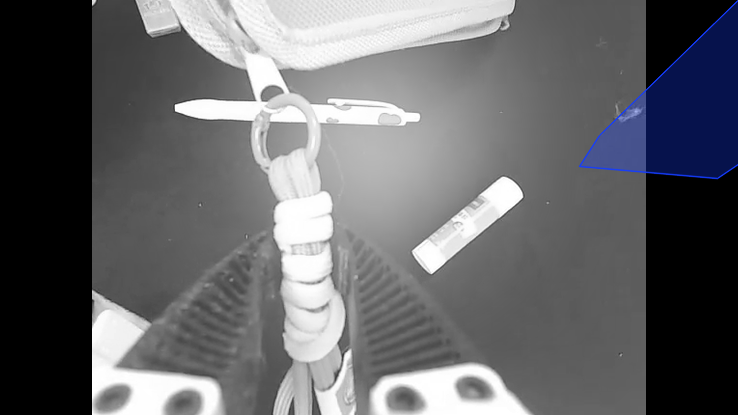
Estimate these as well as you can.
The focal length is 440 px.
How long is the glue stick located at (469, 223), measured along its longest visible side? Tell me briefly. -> Probably 90 millimetres.
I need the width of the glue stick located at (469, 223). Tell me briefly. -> About 21 millimetres.
